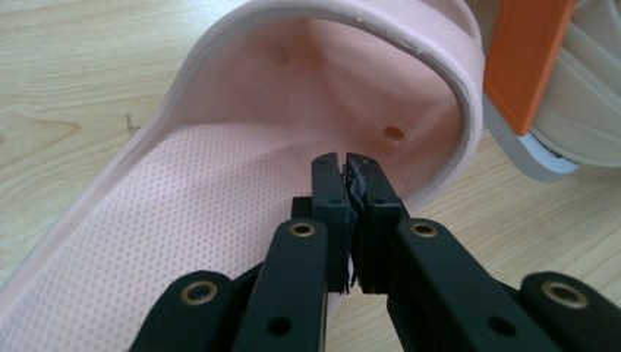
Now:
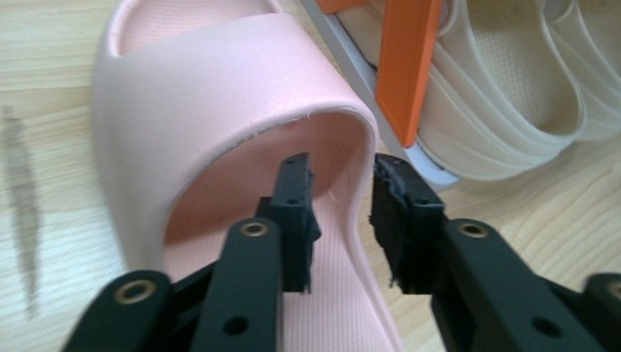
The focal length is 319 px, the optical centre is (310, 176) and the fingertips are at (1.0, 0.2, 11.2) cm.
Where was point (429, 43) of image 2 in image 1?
[568, 15]
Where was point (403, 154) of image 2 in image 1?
[517, 143]
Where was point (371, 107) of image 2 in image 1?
[479, 91]
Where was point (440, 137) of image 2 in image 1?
[563, 122]
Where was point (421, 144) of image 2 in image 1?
[534, 132]
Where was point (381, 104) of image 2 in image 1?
[490, 91]
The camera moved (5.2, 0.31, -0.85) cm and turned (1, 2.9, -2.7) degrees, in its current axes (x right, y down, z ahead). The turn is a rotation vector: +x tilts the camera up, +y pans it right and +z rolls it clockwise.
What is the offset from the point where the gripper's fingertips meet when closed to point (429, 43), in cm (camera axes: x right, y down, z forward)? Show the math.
Same point in image 1: (568, 15)
Lens distortion: small
Without the rotation = (568, 15) rotated by (-1, -2.9, 2.7) degrees = (547, 39)
Shift in x = 547 − 429 = 118 px
Pixels from centre = 547 − 310 = 237 px
Depth = (focal length × move right − pixels from centre × move ahead) ÷ shift = (319 × 5.2 − 237 × (-0.85)) ÷ 118 = (1658.8 − (-201.45)) ÷ 118 = 1860.25 ÷ 118 = 15.8 cm
Right of the camera = (x − centre x) × depth ÷ focal length = (429 − 310) × 15.8 ÷ 319 = 5.9 cm
Down from the camera = (y − centre y) × depth ÷ focal length = (43 − 176) × 15.8 ÷ 319 = -6.6 cm
From the fingertips = (right, down, depth) − fingertips = (5.9, -6.6, 15.8) − (1.0, 0.2, 11.2) = (4.9, -6.8, 4.6) cm
If I closed now, would that point be between the fingertips? no
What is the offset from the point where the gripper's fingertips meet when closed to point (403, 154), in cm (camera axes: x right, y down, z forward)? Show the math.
Same point in image 1: (517, 143)
Lens distortion: small
Without the rotation = (517, 143) rotated by (-1, -2.9, 2.7) degrees = (496, 159)
Shift in x = 496 − 403 = 93 px
Pixels from centre = 496 − 310 = 186 px
Depth = (focal length × move right − pixels from centre × move ahead) ÷ shift = (319 × 5.2 − 186 × (-0.85)) ÷ 93 = (1658.8 − (-158.1)) ÷ 93 = 1816.9 ÷ 93 = 19.5 cm
Right of the camera = (x − centre x) × depth ÷ focal length = (403 − 310) × 19.5 ÷ 319 = 5.7 cm
Down from the camera = (y − centre y) × depth ÷ focal length = (154 − 176) × 19.5 ÷ 319 = -1.3 cm
From the fingertips = (right, down, depth) − fingertips = (5.7, -1.3, 19.5) − (1.0, 0.2, 11.2) = (4.7, -1.5, 8.3) cm
If I closed now, would that point be between the fingertips? no
